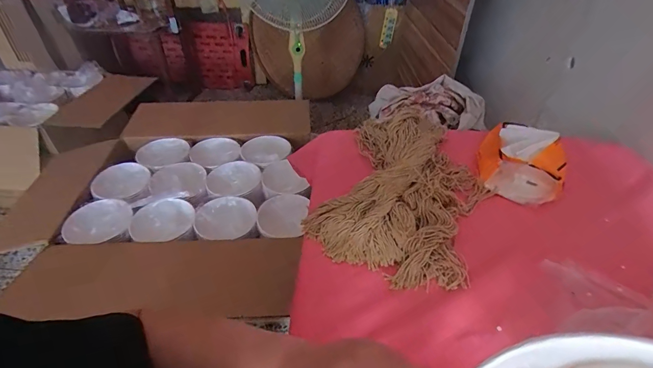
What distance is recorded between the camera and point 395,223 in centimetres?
46.5

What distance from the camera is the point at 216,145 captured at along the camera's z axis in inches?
47.12

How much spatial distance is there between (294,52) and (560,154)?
1.312 metres

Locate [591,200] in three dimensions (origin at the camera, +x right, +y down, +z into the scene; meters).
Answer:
(0.407, 0.025, 0.530)

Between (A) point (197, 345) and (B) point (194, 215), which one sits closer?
(A) point (197, 345)

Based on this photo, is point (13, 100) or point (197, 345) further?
point (13, 100)

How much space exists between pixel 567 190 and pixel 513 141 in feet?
0.361

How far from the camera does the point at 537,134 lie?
554 mm

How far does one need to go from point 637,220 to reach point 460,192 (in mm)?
251

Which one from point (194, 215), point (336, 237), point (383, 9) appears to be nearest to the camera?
point (336, 237)

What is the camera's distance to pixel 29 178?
1.315m

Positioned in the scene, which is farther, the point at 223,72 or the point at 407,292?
the point at 223,72

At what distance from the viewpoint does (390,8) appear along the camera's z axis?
221.7cm

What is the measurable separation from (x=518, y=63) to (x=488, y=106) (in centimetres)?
17.0

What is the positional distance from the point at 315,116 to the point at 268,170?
1397 millimetres

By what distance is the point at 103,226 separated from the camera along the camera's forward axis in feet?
3.061

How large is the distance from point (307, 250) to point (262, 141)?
2.521 feet

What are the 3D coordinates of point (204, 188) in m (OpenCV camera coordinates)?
(-0.367, 0.013, 1.036)

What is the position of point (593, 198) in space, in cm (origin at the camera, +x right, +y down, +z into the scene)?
(41.3, 2.2, 53.5)

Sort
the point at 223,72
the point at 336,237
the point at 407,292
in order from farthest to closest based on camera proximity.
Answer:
the point at 223,72 → the point at 336,237 → the point at 407,292

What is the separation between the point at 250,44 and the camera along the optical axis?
2.712 m

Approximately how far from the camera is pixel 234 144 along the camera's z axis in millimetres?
1207

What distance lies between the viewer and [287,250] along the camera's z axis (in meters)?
0.888
